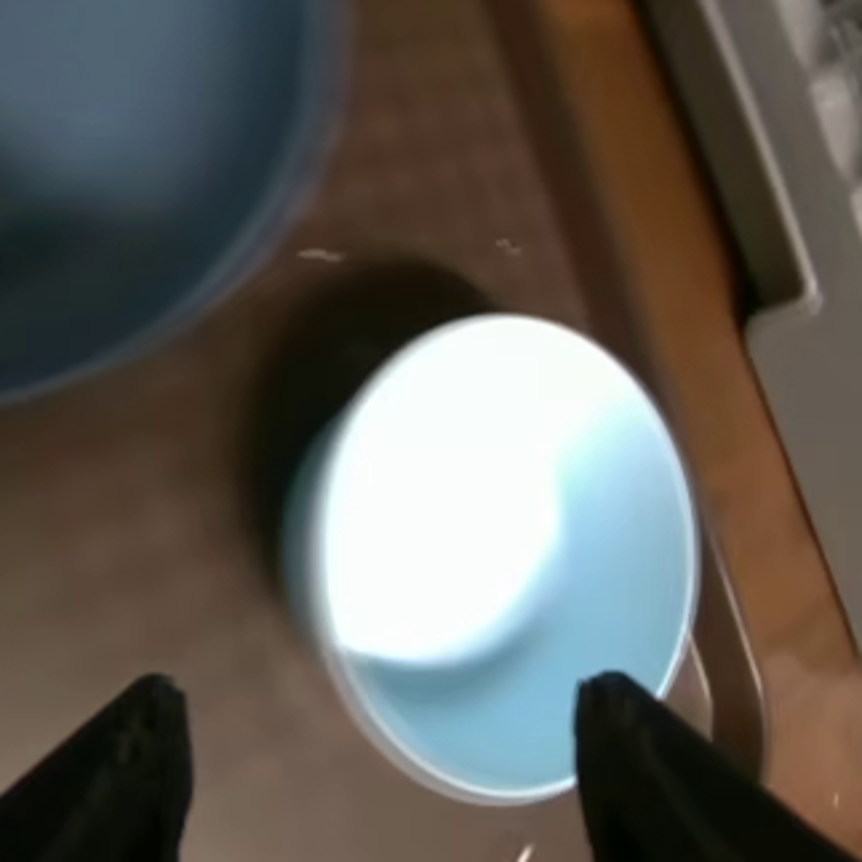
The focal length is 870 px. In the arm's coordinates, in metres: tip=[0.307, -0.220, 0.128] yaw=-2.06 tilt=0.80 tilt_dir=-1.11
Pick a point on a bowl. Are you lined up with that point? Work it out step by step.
Bowl: pixel (495, 545)
Where the gripper would land if it went straight down: (84, 627)
Gap right in the image ≈ 0.120 m
Gap up in the image ≈ 0.022 m
Image right, in the arm's axes = (cos(yaw), sin(yaw)) = (cos(-2.06), sin(-2.06)) = (-0.470, -0.883)
Image up, in the arm's axes = (-sin(yaw), cos(yaw)) = (0.883, -0.470)
Move = gap right * image right + gap up * image up = 0.120 * (-0.470, -0.883) + 0.022 * (0.883, -0.470) = (-0.037, -0.116) m
New position = tip + move = (0.307, -0.220) + (-0.037, -0.116) = (0.270, -0.336) m
Length of the move = sqrt((-0.037)^2 + (-0.116)^2) = 0.122 m
Lined up (within 0.02 m)? 0.122 >= 0.02, so no
